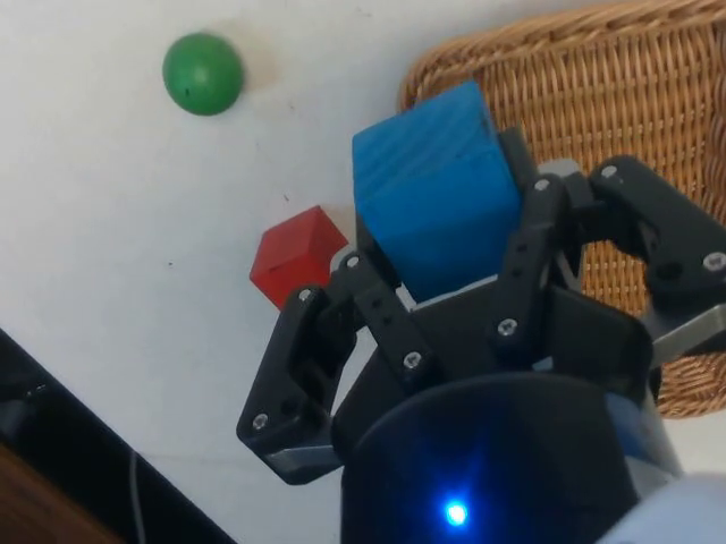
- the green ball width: 43 millimeters
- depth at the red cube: 436 millimeters
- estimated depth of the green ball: 369 millimeters
